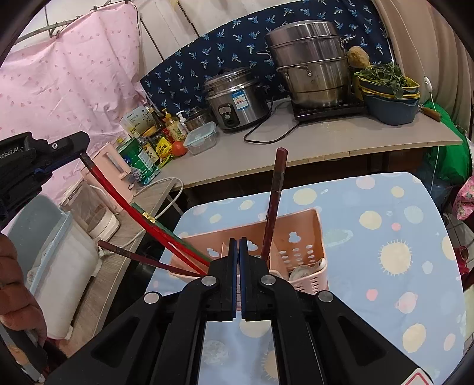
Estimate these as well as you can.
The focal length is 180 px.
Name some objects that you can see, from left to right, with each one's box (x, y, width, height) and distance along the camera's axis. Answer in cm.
dark brown chopstick: [98, 240, 105, 37]; 15.5 cm
green can: [117, 138, 43, 47]; 73.9 cm
pink plastic basket: [170, 208, 158, 86]; 22.5 cm
red tomato: [172, 141, 16, 16]; 81.3 cm
clear plastic container: [184, 122, 33, 33]; 71.1 cm
stainless steel steamer pot: [184, 107, 34, 24]; 89.8 cm
silver rice cooker: [204, 67, 65, 65]; 65.6 cm

